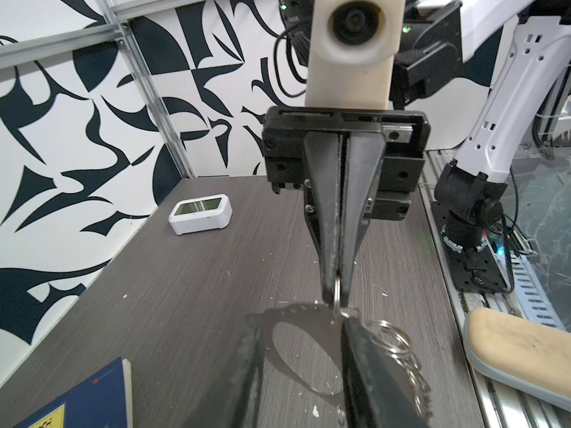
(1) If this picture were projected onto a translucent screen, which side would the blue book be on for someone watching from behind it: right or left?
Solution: right
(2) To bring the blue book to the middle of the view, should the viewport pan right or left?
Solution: left
